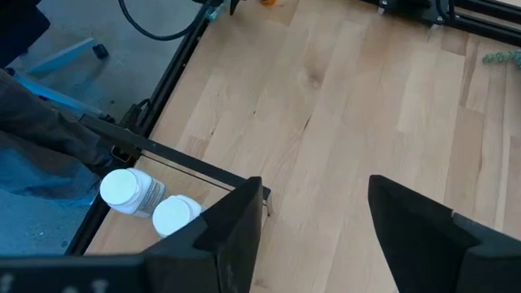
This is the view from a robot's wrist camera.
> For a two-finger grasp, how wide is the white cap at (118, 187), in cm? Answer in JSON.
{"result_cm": 3.9}
